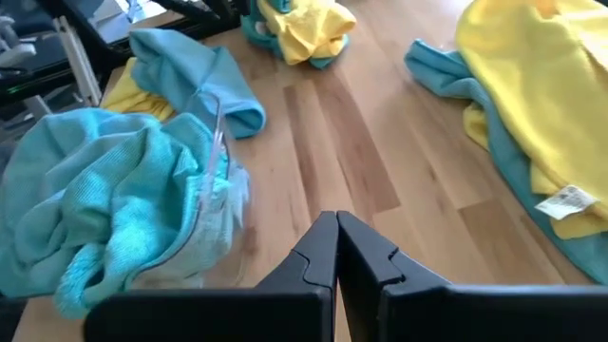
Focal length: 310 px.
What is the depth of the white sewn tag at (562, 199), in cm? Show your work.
Real span ≈ 1.8 cm
Opposite edges: (558, 192), (571, 213)
Span in pixels = √((571 - 558)² + (213 - 192)²) = 25 px
Distance = focal length × real span / span in pixels = 310 × 1.8 / 25 = 22.3 cm
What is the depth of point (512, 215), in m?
0.26
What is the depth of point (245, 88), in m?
0.43
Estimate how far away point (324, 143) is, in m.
0.36
